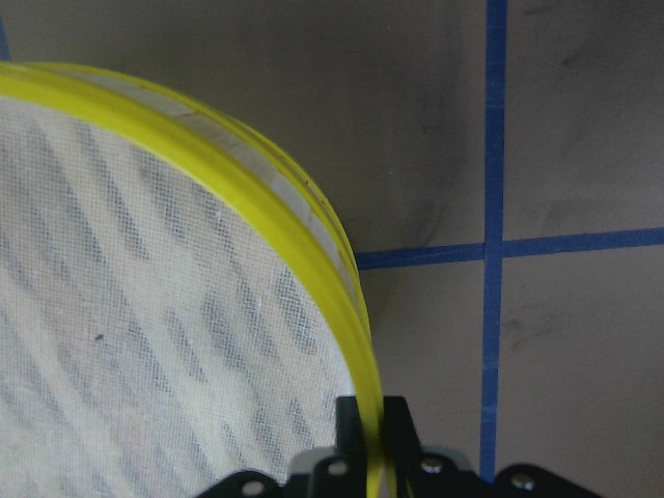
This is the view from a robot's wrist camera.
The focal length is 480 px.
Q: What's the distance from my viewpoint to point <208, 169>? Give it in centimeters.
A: 11.2 centimetres
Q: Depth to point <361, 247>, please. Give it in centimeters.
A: 26.4 centimetres
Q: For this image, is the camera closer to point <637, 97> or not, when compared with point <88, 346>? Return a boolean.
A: False
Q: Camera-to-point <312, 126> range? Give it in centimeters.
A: 24.5 centimetres
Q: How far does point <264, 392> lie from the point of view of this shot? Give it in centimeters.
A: 17.4 centimetres
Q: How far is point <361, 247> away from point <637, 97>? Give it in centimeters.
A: 16.1 centimetres
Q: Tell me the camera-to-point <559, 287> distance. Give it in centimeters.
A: 27.4 centimetres
